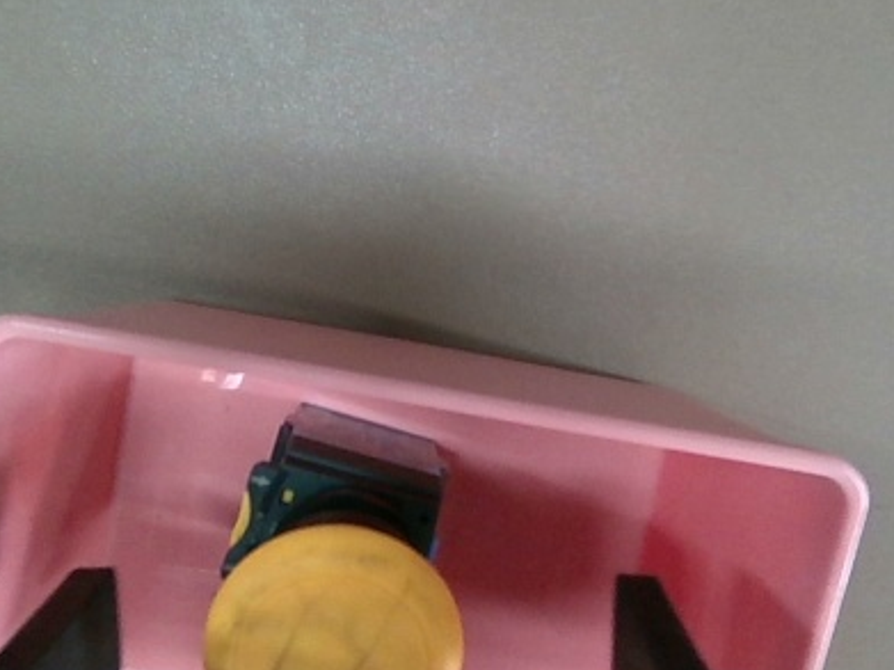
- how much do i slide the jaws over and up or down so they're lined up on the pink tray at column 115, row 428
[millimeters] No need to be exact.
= 59 to the left; 23 up
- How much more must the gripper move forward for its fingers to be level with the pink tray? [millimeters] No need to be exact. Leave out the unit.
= 34
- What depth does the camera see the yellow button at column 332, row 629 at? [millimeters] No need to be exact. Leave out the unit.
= 125
